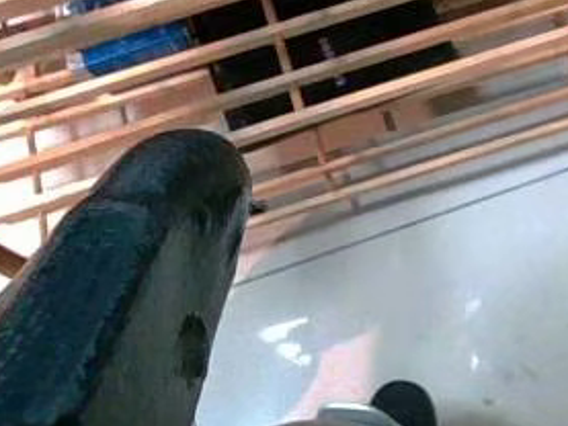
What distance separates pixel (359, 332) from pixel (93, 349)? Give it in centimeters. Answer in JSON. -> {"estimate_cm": 74.8}
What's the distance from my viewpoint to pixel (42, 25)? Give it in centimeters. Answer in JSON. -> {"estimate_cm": 45.3}
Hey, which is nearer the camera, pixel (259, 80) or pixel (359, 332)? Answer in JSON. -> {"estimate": "pixel (259, 80)"}
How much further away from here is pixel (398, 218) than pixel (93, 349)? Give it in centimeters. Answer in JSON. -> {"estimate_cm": 75.2}
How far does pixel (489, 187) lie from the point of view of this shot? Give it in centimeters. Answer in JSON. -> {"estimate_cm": 80.4}
